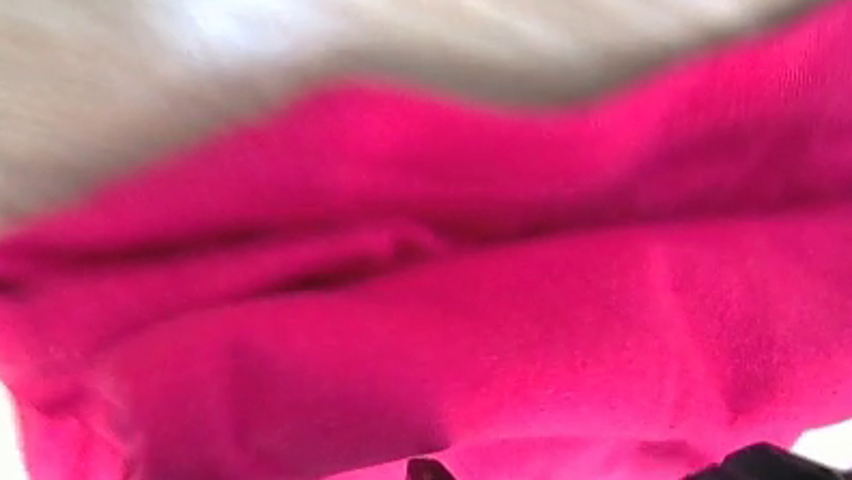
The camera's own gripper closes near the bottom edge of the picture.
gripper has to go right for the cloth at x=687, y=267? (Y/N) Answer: Y.
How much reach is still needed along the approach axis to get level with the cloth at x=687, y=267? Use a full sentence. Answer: Measured along the approach axis, the fingertips are short of the cloth at x=687, y=267 by 36 millimetres.
